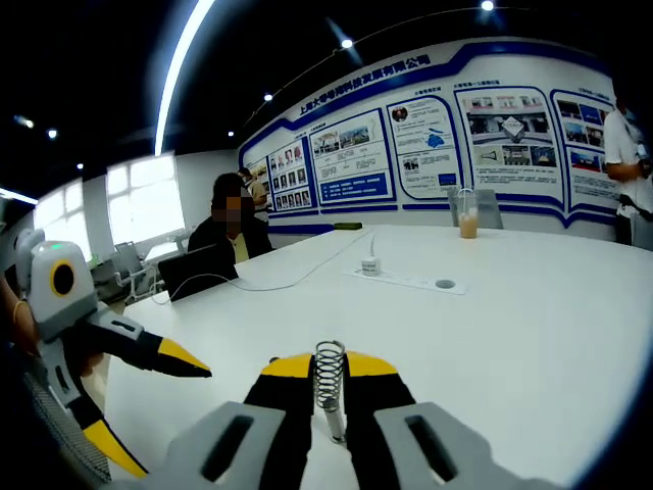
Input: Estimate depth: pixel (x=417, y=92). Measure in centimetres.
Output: Pixel (x=417, y=92) sits about 158.7 cm away.
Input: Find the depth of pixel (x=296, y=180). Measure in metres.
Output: Roughly 3.230 m from the viewpoint.
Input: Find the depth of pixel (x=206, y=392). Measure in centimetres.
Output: I'd estimate 18.7 cm.
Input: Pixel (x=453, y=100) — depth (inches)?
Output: Roughly 54.6 in from the viewpoint.
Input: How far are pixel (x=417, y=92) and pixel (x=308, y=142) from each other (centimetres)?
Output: 171.5 cm or so.
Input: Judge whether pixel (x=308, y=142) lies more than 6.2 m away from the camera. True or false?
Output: false
